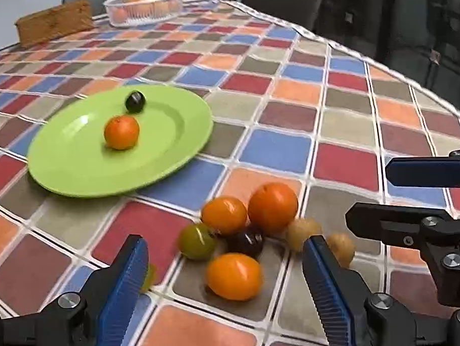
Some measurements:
Not the length, the width: how wide is the green tomato at (196, 243)? Roughly is fine. Write numbers in words. Answer: Twenty-six millimetres
Which sits in front relative to the camera, the green tomato at (196, 243) or the white basket at (146, 6)? Answer: The green tomato
Width of the orange tomato at (232, 275) greater than 55 millimetres? Answer: No
From this vantage point, how far off is the wicker box at (70, 17)? Roughly is fine. Write numbers in words. Answer: Eight hundred eight millimetres
depth of the green plate at (70, 159)
Roughly is fine. Write numbers in words. Answer: Three hundred seventeen millimetres
